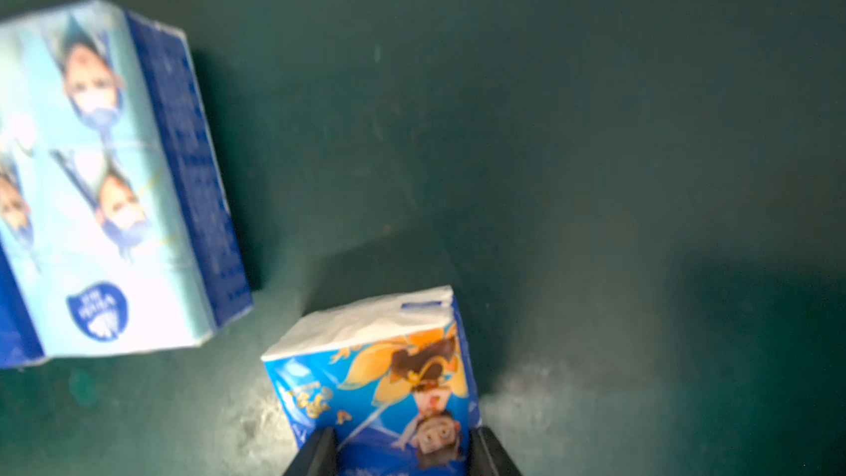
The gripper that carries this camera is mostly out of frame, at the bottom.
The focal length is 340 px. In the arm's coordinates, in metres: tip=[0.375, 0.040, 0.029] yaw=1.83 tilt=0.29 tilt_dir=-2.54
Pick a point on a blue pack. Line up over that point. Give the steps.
Blue pack: at (371, 377)
Spot straight below the gripper: (387, 455)
Offset right in the picture ≈ -0.003 m
Offset up in the picture ≈ 0.028 m
Picture right, in the arm's axes = (cos(yaw), sin(yaw)) = (cos(1.83), sin(1.83)) = (-0.256, 0.967)
Picture up, in the arm's axes = (-sin(yaw), cos(yaw)) = (-0.967, -0.256)
Move = offset right × picture right + offset up × picture up = -0.003 × (-0.256, 0.967) + 0.028 × (-0.967, -0.256) = (-0.026, -0.010) m
Target = tip + move = (0.375, 0.040) + (-0.026, -0.010) = (0.349, 0.030) m
Length of the move = √((-0.026)² + (-0.010)²) = 0.028 m
Already lined up (within 0.02 m)? 0.028 ≥ 0.02, so no
